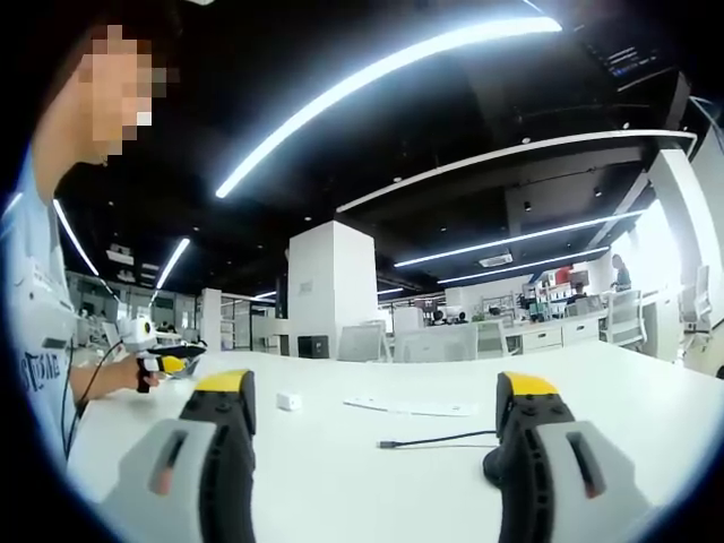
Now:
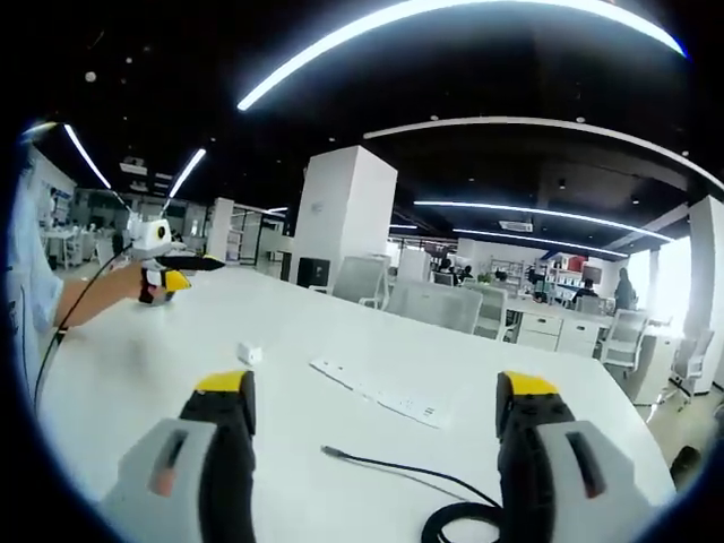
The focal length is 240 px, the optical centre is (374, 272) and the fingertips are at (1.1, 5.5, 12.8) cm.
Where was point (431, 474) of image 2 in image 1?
[474, 434]
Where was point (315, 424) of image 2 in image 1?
[362, 435]
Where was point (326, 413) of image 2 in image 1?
[370, 427]
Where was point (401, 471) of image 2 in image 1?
[447, 442]
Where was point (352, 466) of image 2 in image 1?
[403, 452]
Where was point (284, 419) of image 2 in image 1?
[336, 436]
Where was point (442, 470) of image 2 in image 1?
[483, 430]
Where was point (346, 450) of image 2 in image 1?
[398, 440]
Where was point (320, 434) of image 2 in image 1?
[369, 440]
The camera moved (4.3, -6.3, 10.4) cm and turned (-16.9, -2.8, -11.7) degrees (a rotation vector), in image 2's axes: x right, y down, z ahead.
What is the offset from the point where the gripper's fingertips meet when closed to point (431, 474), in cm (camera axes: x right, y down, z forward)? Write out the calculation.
Same point in image 1: (474, 434)
Lens distortion: too large to triangulate
Depth ≈ 18.8 cm
Right of the camera ≈ 6.3 cm
Down from the camera ≈ 22.4 cm
Offset = (right, down, depth) − fingertips = (6.3, 22.4, 18.8) − (1.1, 5.5, 12.8) = (5.2, 16.9, 6.0) cm
Between the fingers? no
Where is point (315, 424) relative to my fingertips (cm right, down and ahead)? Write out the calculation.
Same point in image 1: (362, 435)
Lens distortion: large, but it mostly cancels out here
Corrected for the turn = (362, 435) rotated by (16.9, 2.8, 11.7) degrees = (353, 343)
Parallax in y = 343 − 424 = -81 px
Pixels from centre = 343 − 272 = 71 px
Depth = (focal length × move down − pixels from centre × move ahead) / parallax = (240 × (-6.3) − 71 × 10.4) / (-81) = (-1512 − 738.4) / (-81) = -2250.4 / (-81) = 27.8 cm
Right of the camera ≈ -8.3 cm
Down from the camera ≈ 21.3 cm
Offset = (right, down, depth) − fingertips = (-8.3, 21.3, 27.8) − (1.1, 5.5, 12.8) = (-9.4, 15.8, 15.0) cm
Between the fingers? no
